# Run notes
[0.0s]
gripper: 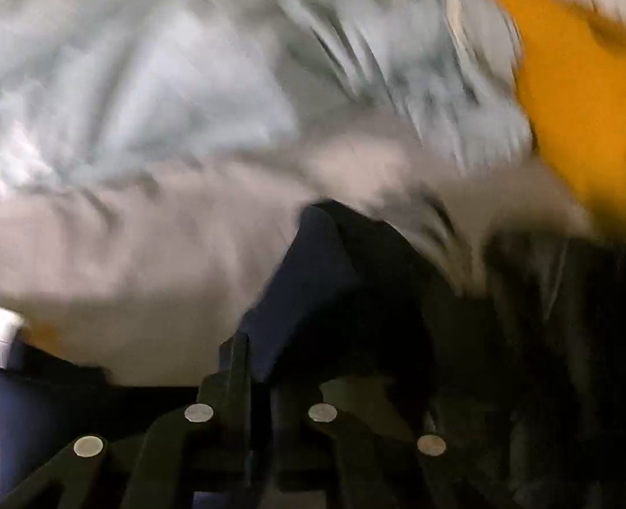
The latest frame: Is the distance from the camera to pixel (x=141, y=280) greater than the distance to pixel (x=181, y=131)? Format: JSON {"value": false}
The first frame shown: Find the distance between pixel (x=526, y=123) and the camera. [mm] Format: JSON {"value_mm": 366}
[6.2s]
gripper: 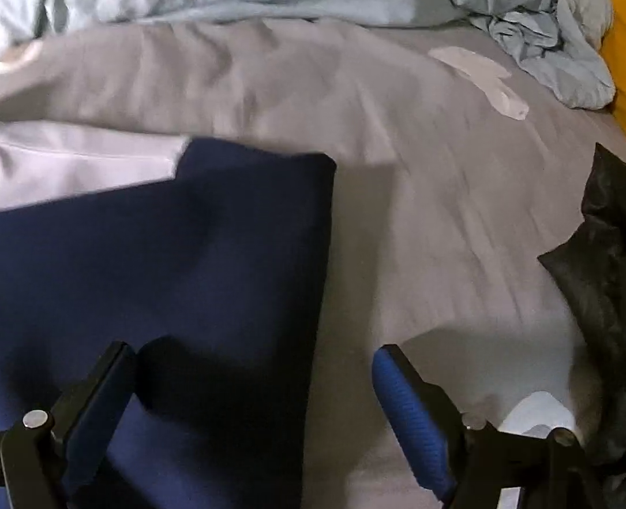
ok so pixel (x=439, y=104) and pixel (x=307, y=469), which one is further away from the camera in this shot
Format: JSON {"value": "pixel (x=439, y=104)"}
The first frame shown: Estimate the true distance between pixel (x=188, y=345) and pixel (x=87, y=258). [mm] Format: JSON {"value_mm": 119}
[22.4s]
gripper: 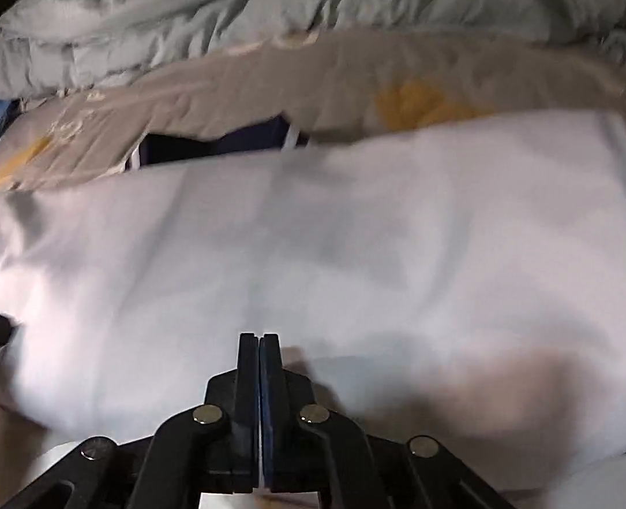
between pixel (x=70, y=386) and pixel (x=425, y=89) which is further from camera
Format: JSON {"value": "pixel (x=425, y=89)"}
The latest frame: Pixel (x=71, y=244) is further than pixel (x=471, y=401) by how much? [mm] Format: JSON {"value_mm": 90}
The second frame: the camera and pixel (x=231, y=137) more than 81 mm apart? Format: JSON {"value": true}
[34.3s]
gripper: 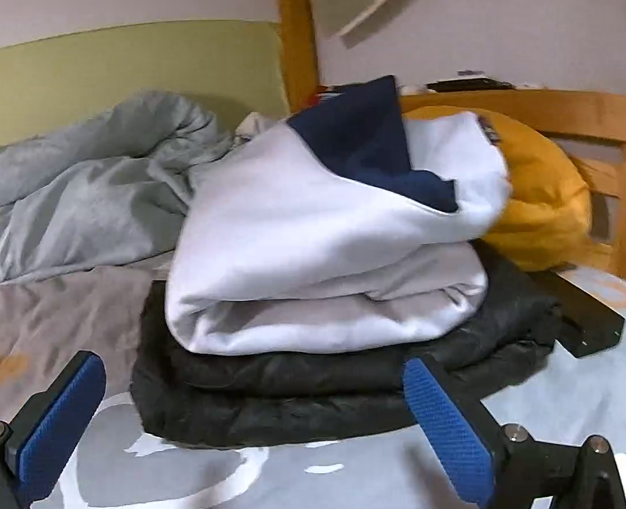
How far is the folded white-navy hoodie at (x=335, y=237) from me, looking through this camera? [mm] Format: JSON {"value_mm": 155}
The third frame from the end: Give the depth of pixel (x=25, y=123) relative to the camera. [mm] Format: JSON {"value_mm": 165}
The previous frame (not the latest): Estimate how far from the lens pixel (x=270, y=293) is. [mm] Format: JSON {"value_mm": 150}
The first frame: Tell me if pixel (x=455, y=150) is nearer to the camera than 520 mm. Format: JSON {"value": true}
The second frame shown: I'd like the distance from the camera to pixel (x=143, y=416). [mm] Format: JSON {"value_mm": 95}
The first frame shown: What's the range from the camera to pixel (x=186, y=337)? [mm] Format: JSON {"value_mm": 196}
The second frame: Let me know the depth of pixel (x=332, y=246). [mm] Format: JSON {"value_mm": 155}
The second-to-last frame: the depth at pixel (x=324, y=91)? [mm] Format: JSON {"value_mm": 348}
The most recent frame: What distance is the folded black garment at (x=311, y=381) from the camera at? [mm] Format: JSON {"value_mm": 180}
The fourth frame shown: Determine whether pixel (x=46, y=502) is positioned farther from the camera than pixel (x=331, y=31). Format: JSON {"value": false}
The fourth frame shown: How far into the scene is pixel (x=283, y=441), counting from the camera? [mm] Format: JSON {"value_mm": 180}
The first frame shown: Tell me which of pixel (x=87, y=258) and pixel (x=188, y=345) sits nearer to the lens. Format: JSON {"value": "pixel (x=188, y=345)"}
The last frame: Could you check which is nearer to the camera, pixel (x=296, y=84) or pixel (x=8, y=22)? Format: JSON {"value": "pixel (x=8, y=22)"}
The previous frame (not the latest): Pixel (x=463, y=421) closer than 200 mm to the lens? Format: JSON {"value": true}
